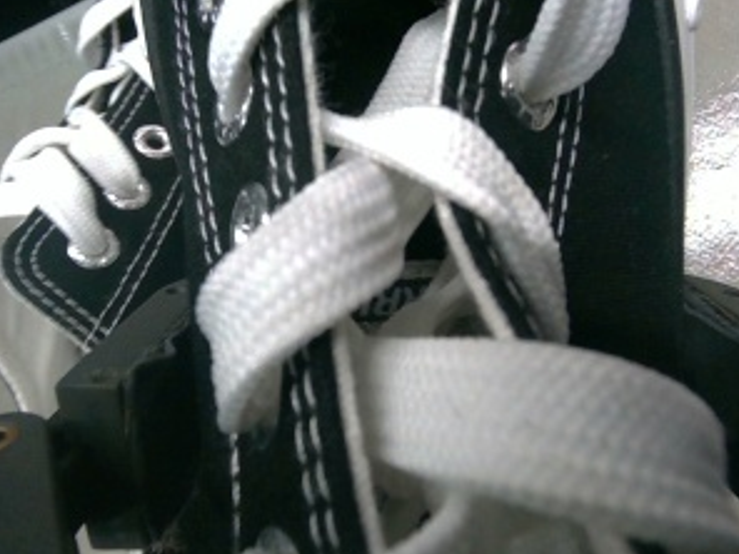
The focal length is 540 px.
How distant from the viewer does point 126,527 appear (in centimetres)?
6.9

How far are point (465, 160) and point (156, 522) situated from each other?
0.058 m

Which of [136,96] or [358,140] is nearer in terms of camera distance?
[358,140]

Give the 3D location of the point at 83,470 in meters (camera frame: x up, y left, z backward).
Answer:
(-0.023, 0.034, -0.067)

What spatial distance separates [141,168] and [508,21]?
0.329 feet

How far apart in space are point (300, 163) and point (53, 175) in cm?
8.9

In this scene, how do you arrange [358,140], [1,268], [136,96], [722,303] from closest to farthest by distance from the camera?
1. [358,140]
2. [722,303]
3. [1,268]
4. [136,96]

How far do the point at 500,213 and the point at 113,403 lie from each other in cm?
4.9

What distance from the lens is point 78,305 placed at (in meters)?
0.113

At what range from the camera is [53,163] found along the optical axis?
12.4cm

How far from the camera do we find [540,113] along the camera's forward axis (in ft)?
0.220

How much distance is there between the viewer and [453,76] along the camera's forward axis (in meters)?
0.061

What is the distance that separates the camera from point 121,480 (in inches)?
2.64

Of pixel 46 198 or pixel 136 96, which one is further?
pixel 136 96

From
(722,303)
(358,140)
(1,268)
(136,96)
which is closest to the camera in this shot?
(358,140)

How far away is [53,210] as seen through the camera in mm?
118

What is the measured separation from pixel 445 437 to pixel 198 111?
4.8 cm

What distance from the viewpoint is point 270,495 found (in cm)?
6.0

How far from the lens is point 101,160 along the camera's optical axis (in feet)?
0.413

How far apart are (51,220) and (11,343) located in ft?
0.123

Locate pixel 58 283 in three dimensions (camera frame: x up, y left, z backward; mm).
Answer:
(-1, 64, -115)

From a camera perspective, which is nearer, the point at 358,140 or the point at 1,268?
the point at 358,140

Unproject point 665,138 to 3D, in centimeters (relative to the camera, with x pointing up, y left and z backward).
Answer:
(1.8, -3.9, -6.8)
